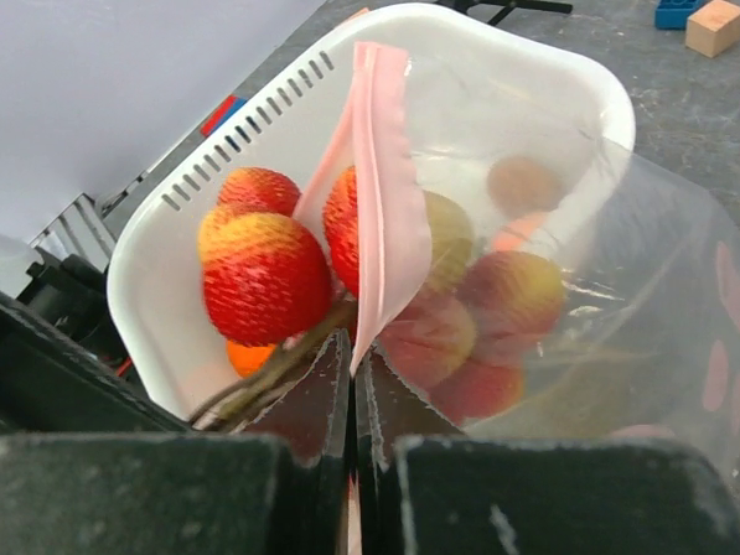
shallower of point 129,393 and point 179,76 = Point 129,393.
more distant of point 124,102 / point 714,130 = Point 124,102.
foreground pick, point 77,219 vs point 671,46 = Point 671,46.
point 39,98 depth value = 67.8 cm.
